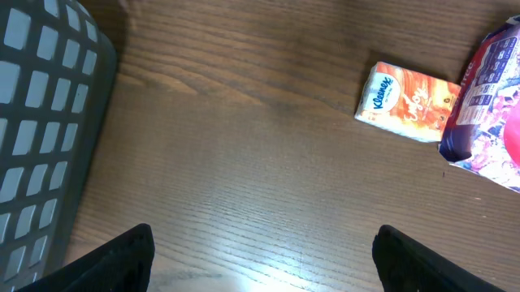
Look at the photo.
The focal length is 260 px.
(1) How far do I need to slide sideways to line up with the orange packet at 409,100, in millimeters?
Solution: right: 129 millimeters
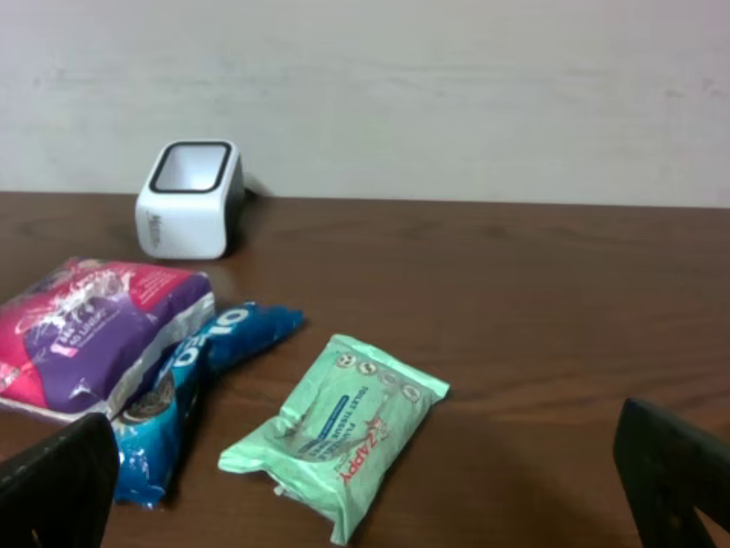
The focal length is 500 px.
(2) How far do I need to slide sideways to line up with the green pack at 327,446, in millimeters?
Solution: left: 15 millimeters
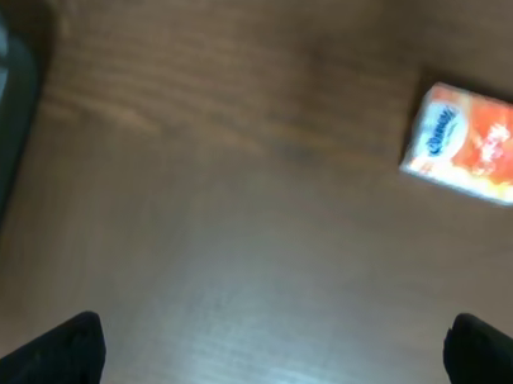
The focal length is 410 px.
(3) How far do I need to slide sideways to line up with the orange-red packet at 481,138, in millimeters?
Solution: right: 122 millimeters
